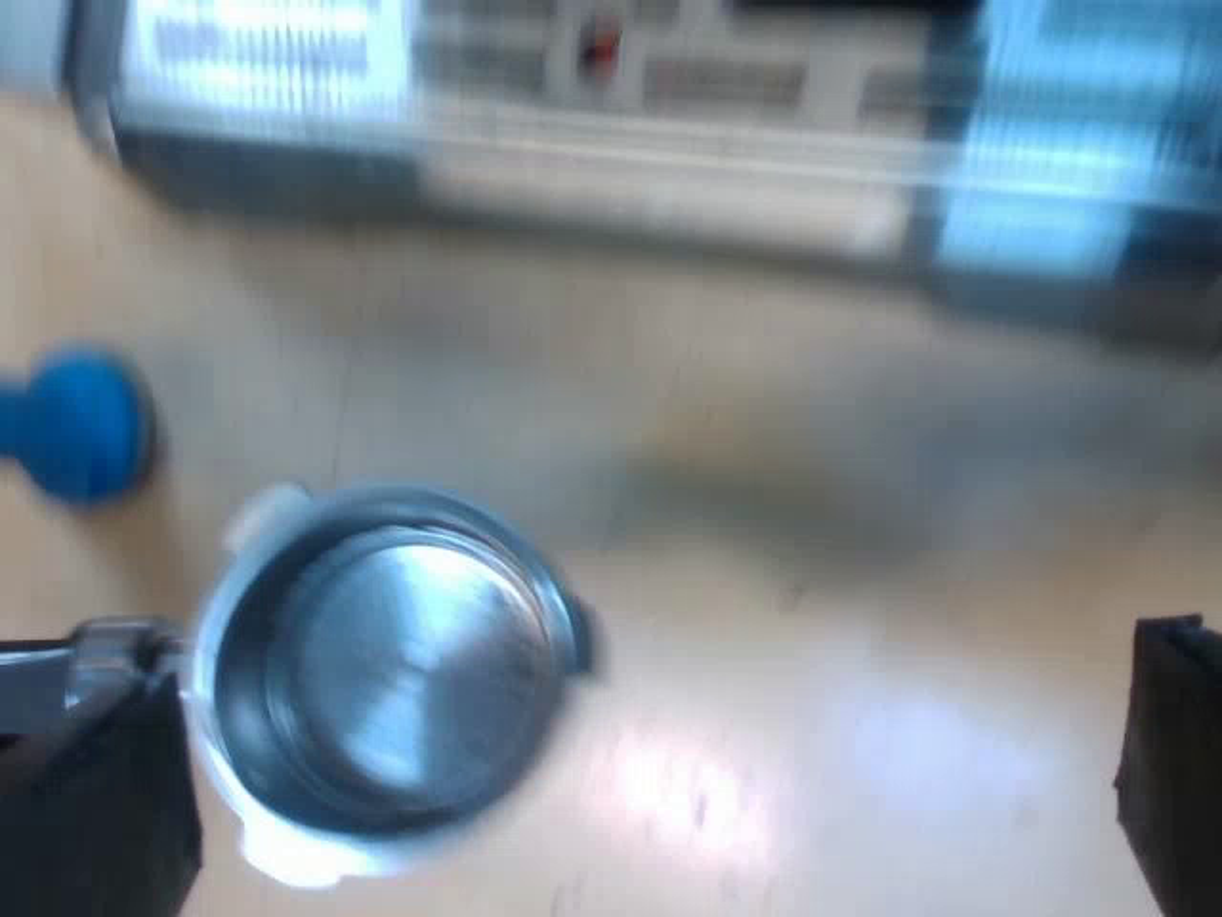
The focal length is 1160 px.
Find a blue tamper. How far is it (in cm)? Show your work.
Position in the image: (75, 421)
Endpoints: (80, 348), (80, 505)
Apparent size = 505 - 348 = 157 px
Actual size ~ 5.0 cm
Distance from the camera = focal length * actual size / apparent size = 1160 * 5.0 / 157 = 36.9 cm
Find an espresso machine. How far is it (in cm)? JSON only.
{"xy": [573, 132], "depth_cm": 26.8}
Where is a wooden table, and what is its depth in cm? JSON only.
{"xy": [860, 631], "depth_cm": 29.7}
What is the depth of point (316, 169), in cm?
30.0
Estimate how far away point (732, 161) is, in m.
0.254
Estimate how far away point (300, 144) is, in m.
0.298
